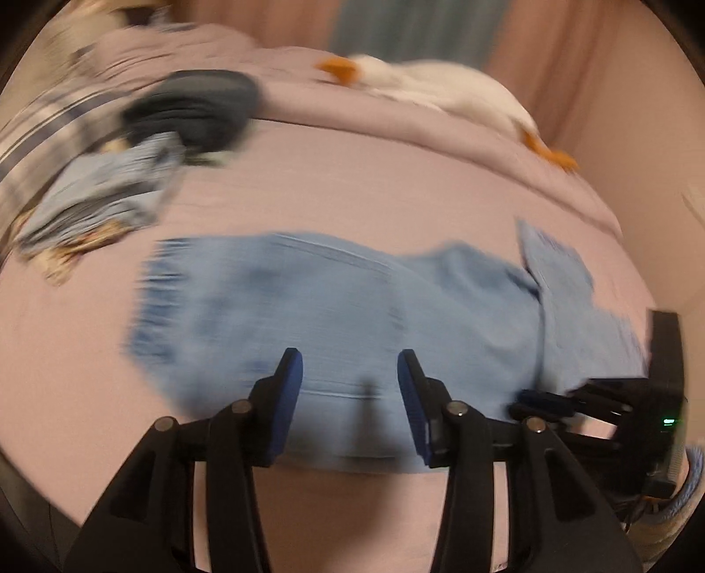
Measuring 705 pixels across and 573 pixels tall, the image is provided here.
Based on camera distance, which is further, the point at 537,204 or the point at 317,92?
the point at 537,204

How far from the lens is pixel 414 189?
1.286 ft

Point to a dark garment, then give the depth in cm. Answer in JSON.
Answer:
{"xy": [198, 109], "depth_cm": 25.0}

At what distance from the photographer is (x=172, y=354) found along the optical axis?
0.138 metres

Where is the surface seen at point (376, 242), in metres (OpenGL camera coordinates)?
(0.026, 0.049, -0.277)

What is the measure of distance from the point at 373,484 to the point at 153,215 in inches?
11.58

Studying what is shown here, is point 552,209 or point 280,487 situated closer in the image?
point 280,487

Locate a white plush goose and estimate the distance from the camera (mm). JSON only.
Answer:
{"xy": [441, 87], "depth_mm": 592}

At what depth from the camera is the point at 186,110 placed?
241mm

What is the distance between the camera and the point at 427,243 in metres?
0.307

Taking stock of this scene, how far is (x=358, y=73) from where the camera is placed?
0.564 m

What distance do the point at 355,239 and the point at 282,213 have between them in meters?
0.080

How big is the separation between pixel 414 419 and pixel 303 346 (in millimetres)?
91

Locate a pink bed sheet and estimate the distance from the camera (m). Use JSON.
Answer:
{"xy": [344, 176], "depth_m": 0.355}

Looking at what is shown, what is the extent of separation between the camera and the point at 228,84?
28.2 cm

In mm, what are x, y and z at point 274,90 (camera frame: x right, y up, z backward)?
(-148, 384, -406)

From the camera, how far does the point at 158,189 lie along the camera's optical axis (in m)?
0.227

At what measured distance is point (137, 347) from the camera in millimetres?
136

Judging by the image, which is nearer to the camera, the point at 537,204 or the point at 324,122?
the point at 324,122

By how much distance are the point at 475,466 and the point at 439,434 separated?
0.017m
